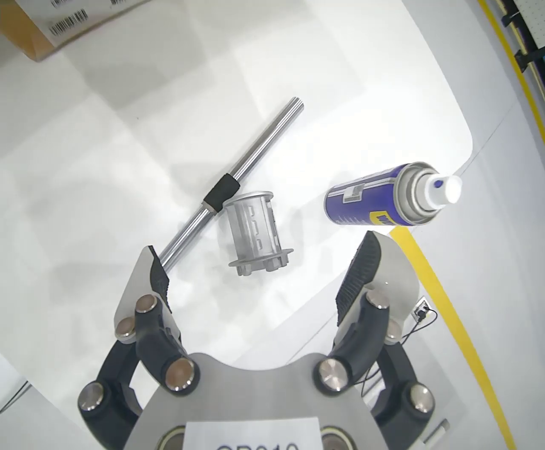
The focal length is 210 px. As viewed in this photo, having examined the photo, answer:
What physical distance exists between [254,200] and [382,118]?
0.20m

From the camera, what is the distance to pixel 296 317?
850 mm

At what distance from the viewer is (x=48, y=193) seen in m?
0.18

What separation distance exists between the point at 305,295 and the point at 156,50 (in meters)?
0.30

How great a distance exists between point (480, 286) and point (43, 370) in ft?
6.17

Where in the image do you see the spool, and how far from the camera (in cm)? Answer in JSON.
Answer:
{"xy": [255, 232], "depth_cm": 19.4}

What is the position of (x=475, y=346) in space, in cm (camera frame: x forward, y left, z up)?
(120.8, -137.1, -76.6)

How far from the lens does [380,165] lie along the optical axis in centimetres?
25.3

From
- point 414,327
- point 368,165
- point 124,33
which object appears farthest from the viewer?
point 414,327

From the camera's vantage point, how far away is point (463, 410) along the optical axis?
1.21 meters

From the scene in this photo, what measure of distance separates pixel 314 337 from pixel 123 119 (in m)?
0.96

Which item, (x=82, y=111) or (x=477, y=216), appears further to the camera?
(x=477, y=216)

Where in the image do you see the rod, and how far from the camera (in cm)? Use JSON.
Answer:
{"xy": [251, 158], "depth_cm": 20.7}

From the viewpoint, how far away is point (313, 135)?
0.23m

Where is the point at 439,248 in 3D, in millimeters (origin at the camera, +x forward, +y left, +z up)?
(1081, -961, -121)

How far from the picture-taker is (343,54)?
0.751 feet

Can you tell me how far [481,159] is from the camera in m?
1.15

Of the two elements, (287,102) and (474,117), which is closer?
(287,102)

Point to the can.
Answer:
(374,200)

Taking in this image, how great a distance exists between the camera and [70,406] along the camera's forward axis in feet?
0.63
